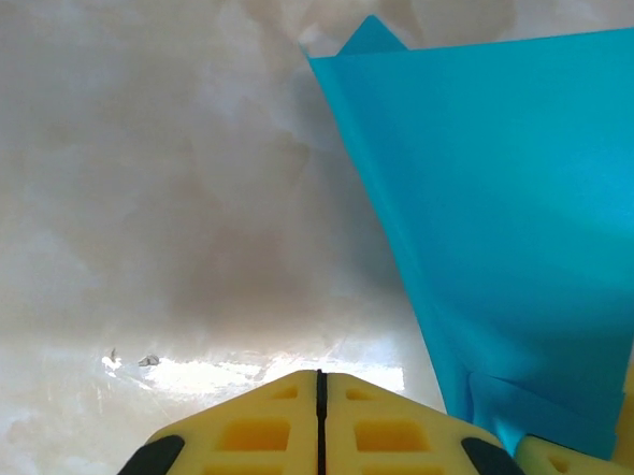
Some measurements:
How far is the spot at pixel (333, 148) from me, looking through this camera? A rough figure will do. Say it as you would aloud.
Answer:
Twelve centimetres
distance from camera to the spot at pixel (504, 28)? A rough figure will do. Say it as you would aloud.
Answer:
Twelve centimetres
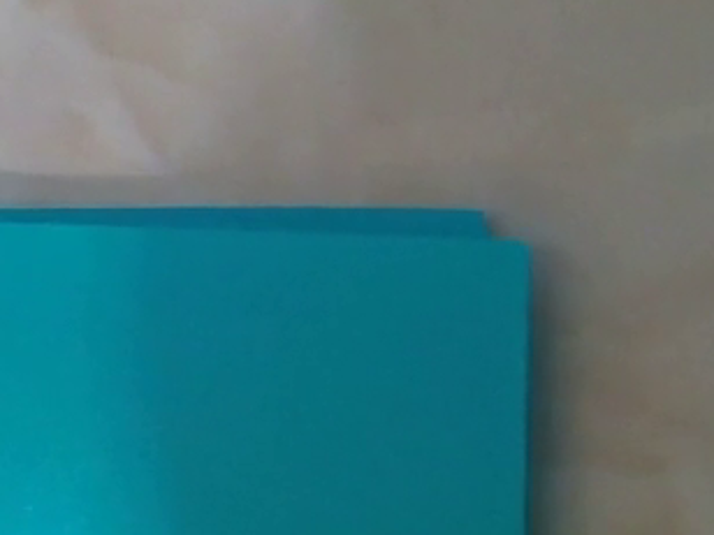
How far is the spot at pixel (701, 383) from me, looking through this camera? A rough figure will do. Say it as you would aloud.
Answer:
Seven centimetres
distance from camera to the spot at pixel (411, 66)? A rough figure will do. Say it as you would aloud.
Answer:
Seven centimetres
